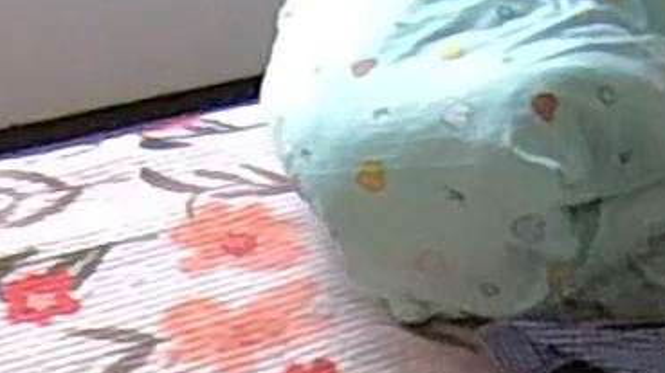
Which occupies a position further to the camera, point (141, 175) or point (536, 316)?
point (141, 175)

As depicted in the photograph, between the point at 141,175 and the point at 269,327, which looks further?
the point at 141,175

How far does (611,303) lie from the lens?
145.7cm

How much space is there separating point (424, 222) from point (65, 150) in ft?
2.04

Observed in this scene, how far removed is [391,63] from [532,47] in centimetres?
17.5

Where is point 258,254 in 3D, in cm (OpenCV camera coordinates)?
(-9.6, 8.9, 151.6)

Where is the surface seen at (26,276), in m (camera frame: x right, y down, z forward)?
(-0.380, 0.112, 1.459)

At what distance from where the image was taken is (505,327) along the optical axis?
1357 mm

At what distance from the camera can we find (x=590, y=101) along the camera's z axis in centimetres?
128.3

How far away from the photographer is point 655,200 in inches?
54.96

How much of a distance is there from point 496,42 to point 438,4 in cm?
10.7

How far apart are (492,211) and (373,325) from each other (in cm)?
26.1

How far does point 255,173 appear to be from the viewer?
1.62m

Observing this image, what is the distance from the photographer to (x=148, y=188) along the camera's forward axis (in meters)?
1.60

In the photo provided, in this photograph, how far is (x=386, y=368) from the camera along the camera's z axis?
4.528 feet

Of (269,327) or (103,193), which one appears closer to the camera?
(269,327)

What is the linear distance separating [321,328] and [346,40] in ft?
1.19

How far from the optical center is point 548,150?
4.037 ft

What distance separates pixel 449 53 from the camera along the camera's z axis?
136.2 cm

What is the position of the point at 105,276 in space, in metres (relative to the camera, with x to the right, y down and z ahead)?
(-0.285, 0.113, 1.475)

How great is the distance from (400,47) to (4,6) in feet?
3.05
